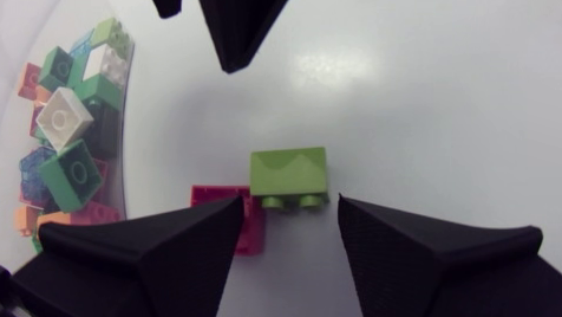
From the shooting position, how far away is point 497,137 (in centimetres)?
11.8

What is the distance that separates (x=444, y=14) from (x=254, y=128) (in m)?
0.16

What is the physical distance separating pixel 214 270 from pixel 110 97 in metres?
0.16

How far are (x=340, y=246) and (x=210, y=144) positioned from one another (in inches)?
3.66

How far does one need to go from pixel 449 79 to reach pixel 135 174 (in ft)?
0.69

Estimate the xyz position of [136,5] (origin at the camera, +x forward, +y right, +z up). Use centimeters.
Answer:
(23.0, -16.4, 16.5)

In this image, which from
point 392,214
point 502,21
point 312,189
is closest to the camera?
point 392,214

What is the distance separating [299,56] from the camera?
0.526 feet

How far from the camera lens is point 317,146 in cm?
14.2

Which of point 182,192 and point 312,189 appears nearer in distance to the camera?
point 312,189

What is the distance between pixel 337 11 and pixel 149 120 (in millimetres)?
155

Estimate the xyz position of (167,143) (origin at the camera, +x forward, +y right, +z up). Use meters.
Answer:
(0.164, -0.074, 0.008)

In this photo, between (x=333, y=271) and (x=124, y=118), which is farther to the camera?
(x=124, y=118)

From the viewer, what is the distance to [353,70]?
0.490 ft

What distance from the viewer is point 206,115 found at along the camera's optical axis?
16.3 cm

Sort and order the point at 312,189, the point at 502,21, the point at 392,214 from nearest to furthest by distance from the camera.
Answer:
the point at 392,214, the point at 312,189, the point at 502,21

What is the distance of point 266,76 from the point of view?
0.16 metres

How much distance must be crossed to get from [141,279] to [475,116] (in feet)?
0.55

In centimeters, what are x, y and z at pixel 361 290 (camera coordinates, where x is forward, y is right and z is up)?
(8.1, 2.7, -4.6)

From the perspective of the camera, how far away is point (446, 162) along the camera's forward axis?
4.83 inches

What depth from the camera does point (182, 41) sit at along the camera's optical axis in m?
0.19

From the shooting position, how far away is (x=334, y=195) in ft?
0.43

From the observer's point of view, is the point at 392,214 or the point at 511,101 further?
the point at 511,101
